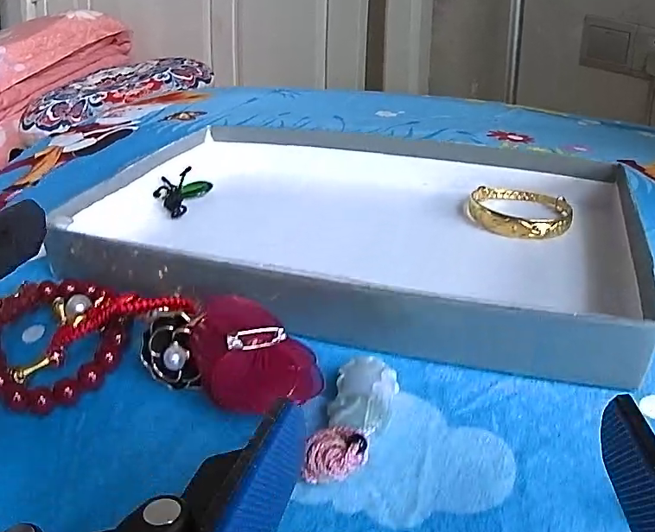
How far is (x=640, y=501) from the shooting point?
0.08 metres

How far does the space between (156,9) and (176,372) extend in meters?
1.26

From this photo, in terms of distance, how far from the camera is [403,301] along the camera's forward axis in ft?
0.61

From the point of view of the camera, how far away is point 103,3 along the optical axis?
1.30 metres

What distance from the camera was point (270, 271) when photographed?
0.662ft

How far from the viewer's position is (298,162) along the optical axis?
0.36 meters

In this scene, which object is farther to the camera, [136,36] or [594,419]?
[136,36]

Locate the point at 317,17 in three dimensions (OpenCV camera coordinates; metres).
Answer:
(-0.038, -0.474, 0.952)

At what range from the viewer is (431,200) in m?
0.32

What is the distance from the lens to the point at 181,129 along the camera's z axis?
0.50 meters

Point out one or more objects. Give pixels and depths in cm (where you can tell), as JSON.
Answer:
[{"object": "red bead bracelet", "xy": [44, 361]}, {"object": "green-and-black brooch", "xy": [178, 194], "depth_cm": 33.5}, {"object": "grey tray", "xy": [364, 309], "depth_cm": 19.6}, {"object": "pale jade pendant", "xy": [364, 391], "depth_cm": 17.2}, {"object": "gold bangle", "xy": [522, 214]}, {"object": "pink knot", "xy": [336, 453], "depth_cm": 14.4}]

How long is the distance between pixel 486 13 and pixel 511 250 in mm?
717

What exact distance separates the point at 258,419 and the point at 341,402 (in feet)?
0.10

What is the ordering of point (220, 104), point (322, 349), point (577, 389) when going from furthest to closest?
point (220, 104) > point (322, 349) > point (577, 389)

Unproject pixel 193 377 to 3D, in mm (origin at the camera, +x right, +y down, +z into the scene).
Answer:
(-51, 40, 191)

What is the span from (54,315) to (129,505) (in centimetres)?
12.2

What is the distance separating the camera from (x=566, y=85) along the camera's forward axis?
790mm

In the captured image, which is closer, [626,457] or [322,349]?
[626,457]
